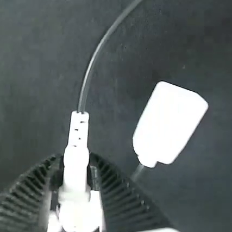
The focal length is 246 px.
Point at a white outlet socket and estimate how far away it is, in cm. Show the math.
Pixel: (170, 124)
Endpoints: (146, 166), (185, 89)
Apparent size = √((185 - 146)² + (166 - 89)²) = 86 px
Physical size ≈ 6.0 cm
Distance = focal length × physical size / apparent size = 246 × 6.0 / 86 = 17.2 cm
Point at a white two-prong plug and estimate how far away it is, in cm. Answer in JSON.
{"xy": [77, 136], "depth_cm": 13.3}
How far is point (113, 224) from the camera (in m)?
0.09
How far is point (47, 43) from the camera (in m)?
0.16
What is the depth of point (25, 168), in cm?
20.5
